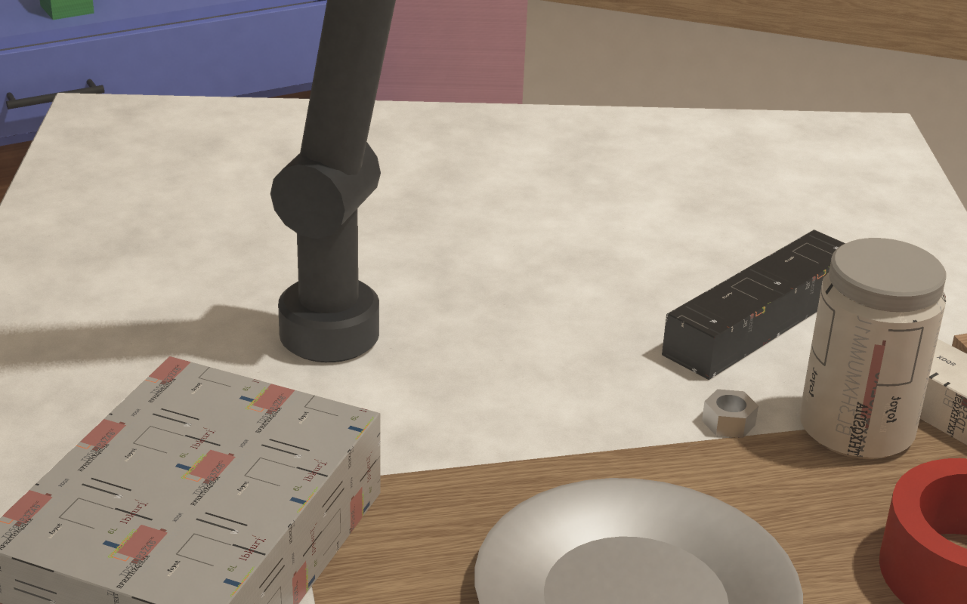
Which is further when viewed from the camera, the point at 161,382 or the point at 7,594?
the point at 161,382

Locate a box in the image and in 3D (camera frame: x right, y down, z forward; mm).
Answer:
(749, 307), at (195, 4, 1148)

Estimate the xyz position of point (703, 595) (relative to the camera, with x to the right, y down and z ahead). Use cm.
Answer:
(13.1, 17.5, 93.3)

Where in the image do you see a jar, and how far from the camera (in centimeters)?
(872, 347), 100.6 centimeters

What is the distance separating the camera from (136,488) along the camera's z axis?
90.3 cm

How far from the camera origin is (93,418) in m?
1.068

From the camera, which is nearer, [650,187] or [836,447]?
[836,447]

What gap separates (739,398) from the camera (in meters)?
1.086

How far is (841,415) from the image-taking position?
3.415 ft

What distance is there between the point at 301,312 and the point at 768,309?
0.342 meters

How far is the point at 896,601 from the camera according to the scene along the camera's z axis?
940 millimetres

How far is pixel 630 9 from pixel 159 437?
3.250 m

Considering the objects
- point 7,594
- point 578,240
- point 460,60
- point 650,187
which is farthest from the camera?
point 460,60

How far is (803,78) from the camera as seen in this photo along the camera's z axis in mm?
3721

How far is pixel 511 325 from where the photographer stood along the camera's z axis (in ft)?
3.890

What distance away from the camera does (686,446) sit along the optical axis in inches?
41.88

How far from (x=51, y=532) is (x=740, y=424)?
46.2 centimetres

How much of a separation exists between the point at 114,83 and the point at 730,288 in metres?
1.193

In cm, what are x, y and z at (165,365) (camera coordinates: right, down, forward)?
(-20.5, 4.1, 101.0)
